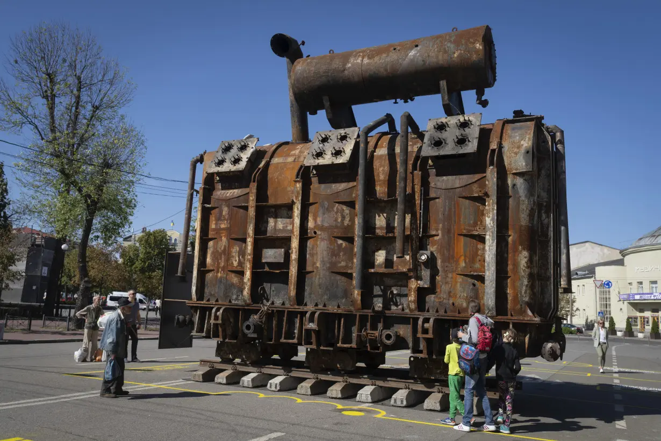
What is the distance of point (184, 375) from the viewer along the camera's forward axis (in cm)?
1202

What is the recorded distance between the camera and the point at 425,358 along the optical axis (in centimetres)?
916

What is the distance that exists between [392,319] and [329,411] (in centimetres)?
193

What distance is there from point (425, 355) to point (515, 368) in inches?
58.0

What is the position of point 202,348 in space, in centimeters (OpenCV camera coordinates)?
(-502, 502, 2100)

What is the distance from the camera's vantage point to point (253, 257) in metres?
10.8

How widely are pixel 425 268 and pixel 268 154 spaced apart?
438 centimetres

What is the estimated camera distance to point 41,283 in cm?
3300

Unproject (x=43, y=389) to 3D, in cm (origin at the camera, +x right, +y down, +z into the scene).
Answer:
(-501, 295, 938)

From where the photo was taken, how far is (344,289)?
9891 millimetres

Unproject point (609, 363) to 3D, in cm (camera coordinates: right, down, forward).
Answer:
(1123, 575, 2161)

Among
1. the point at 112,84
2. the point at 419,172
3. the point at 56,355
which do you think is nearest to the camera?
the point at 419,172

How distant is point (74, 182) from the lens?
25250 millimetres

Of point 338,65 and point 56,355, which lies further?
point 56,355

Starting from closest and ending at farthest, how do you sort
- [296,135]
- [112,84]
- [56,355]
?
[296,135], [56,355], [112,84]

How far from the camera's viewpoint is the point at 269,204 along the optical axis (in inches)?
431

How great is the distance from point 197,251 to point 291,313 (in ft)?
8.94

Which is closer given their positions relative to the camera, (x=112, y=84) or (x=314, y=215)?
(x=314, y=215)

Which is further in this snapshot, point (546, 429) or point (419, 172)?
point (419, 172)

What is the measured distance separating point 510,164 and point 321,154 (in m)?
3.50

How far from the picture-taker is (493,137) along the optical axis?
9.07 m

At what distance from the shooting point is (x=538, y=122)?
9.12m

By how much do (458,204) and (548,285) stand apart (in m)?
1.96
